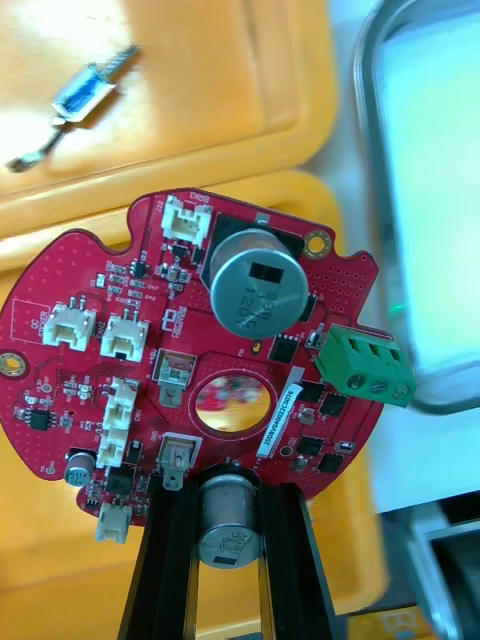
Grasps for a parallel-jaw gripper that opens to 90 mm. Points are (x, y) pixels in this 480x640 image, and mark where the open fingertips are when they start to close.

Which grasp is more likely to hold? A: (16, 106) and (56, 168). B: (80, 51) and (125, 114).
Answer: B

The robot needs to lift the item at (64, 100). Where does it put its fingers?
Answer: [[71, 59], [120, 117]]

